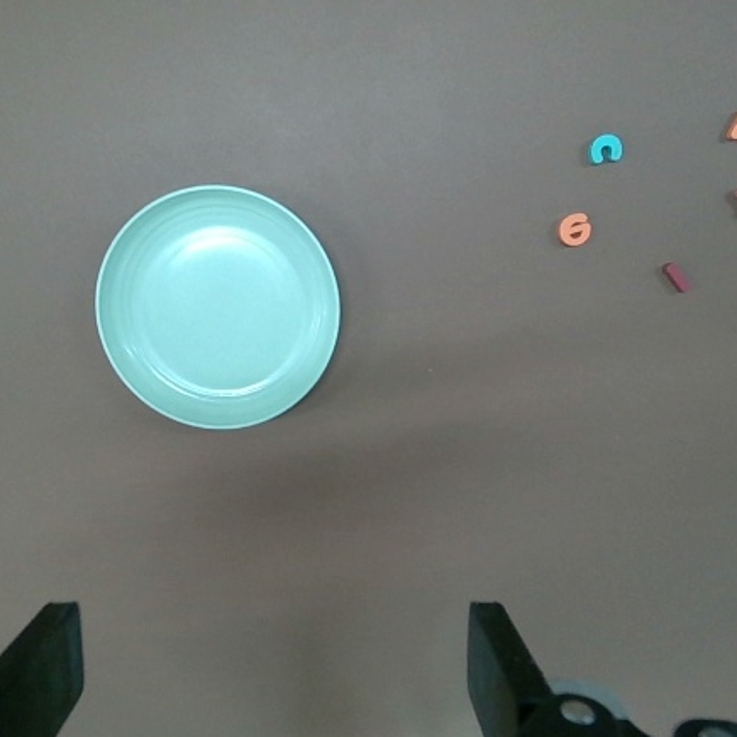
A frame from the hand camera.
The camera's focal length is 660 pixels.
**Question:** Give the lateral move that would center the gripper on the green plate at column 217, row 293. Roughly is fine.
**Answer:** left 7cm

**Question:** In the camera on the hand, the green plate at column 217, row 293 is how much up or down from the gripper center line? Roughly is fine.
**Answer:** up 9cm

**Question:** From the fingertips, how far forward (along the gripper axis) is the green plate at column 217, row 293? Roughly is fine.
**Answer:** 39cm

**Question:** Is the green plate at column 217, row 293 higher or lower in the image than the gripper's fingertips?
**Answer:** higher

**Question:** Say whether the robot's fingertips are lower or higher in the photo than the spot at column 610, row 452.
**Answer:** lower

